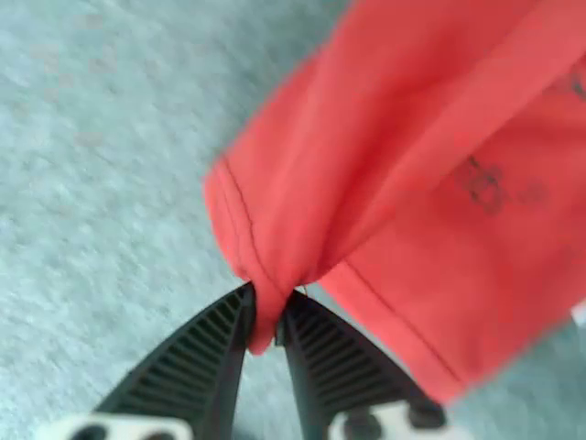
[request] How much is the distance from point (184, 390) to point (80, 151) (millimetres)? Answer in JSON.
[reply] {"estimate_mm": 179}
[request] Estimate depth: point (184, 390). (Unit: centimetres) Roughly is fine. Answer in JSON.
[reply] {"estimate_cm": 9}
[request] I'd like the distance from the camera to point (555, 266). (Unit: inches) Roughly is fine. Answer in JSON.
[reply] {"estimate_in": 7}
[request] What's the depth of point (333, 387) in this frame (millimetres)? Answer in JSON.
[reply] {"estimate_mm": 90}
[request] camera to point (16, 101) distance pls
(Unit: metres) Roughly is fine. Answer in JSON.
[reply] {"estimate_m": 0.22}
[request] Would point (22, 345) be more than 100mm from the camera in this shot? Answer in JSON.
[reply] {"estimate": true}
